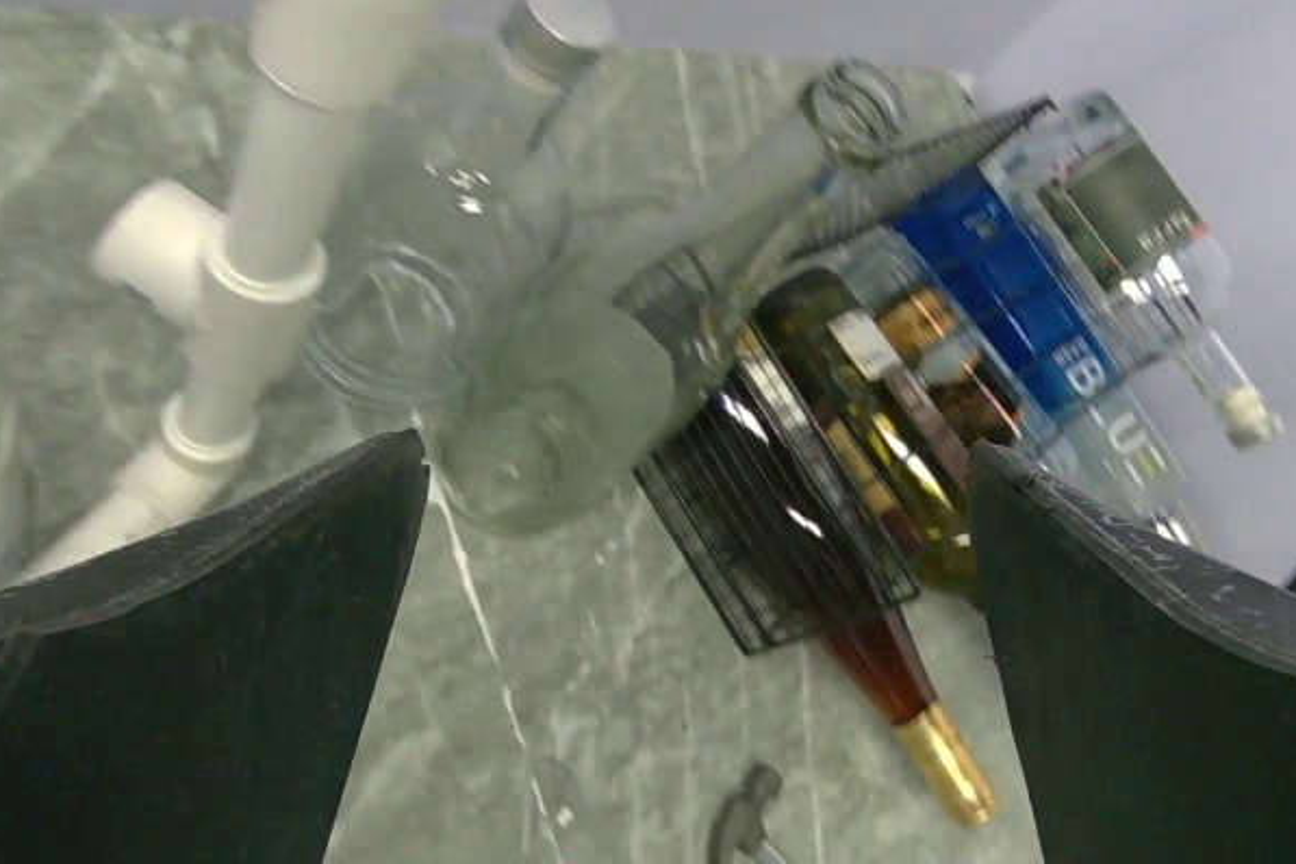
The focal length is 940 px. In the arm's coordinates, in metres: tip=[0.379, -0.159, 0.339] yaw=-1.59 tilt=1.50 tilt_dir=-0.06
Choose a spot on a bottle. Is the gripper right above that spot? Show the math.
Bottle: pixel (448, 224)
Spot straight below the gripper: (310, 774)
Gap right in the picture ≈ -0.018 m (as if seen from straight overhead; perspective puts the point's pixel right of the landing spot)
Gap up in the picture ≈ 0.179 m
Picture right, in the arm's axes = (cos(yaw), sin(yaw)) = (cos(-1.59), sin(-1.59)) = (-0.019, -1.000)
Picture up, in the arm's axes = (-sin(yaw), cos(yaw)) = (1.000, -0.019)
Move = gap right * picture right + gap up * picture up = -0.018 * (-0.019, -1.000) + 0.179 * (1.000, -0.019) = (0.179, 0.015) m
New position = tip + move = (0.379, -0.159) + (0.179, 0.015) = (0.558, -0.144) m
Distance to move = sqrt(0.179^2 + 0.015^2) = 0.180 m
Lined up (within 0.02 m)? 0.180 >= 0.02, so no
